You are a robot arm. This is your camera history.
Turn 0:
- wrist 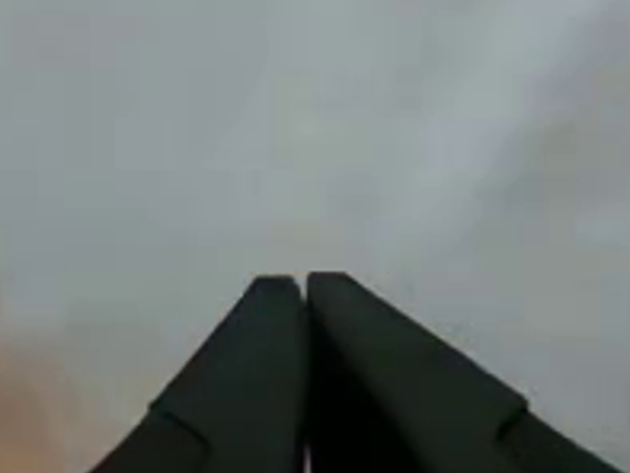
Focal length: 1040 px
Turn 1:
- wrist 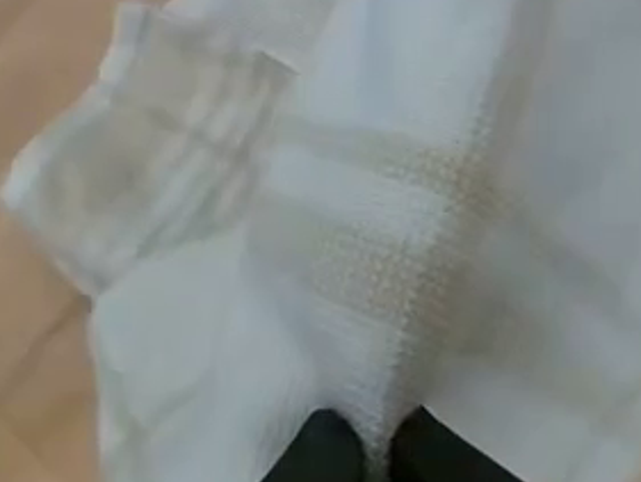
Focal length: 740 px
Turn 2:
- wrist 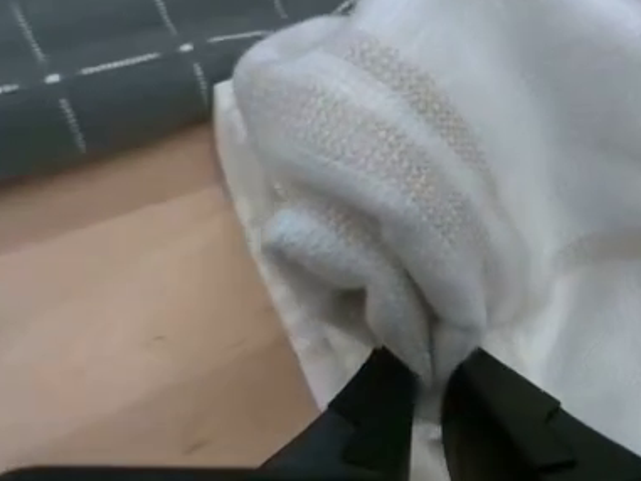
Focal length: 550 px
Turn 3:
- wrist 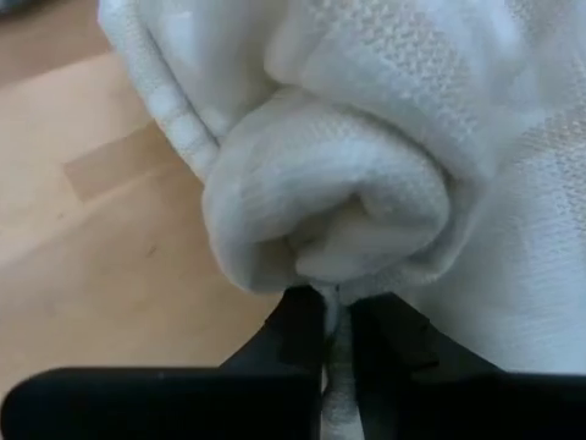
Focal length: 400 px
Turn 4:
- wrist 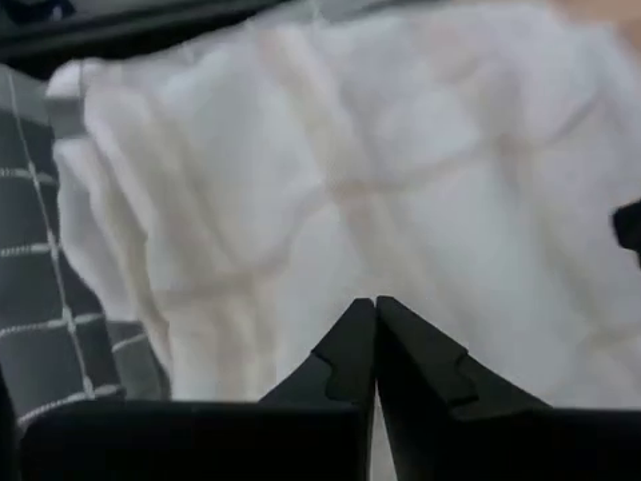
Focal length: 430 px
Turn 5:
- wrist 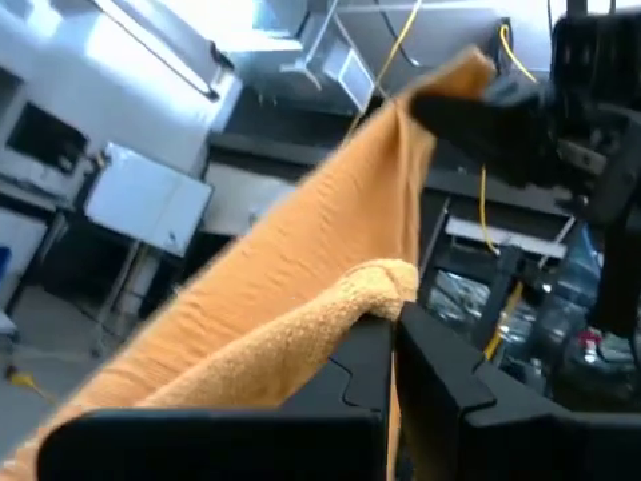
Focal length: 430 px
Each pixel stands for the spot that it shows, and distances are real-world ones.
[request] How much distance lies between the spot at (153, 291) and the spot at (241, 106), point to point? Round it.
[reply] Straight line: 2.25 metres.
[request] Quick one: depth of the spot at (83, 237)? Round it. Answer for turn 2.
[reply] 0.15 metres or so.
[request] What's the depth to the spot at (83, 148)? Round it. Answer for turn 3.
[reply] Roughly 0.13 metres.
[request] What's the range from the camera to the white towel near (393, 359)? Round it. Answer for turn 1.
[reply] It's 0.09 metres away.
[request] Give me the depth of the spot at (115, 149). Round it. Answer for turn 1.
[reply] Roughly 0.25 metres from the viewpoint.
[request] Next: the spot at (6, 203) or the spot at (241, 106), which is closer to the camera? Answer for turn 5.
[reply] That's the spot at (6, 203).
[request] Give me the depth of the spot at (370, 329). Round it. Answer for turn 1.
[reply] Its depth is about 0.09 metres.
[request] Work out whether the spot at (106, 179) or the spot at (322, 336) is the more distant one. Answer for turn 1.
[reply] The spot at (106, 179) lies farther out.
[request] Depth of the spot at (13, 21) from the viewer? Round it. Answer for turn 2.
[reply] Estimated at 0.16 metres.
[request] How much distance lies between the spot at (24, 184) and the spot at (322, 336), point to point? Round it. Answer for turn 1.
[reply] Estimated: 0.19 metres.
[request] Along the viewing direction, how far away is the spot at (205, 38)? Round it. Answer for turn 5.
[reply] Maybe 3.82 metres.
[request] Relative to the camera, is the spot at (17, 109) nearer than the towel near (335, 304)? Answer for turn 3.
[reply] No.
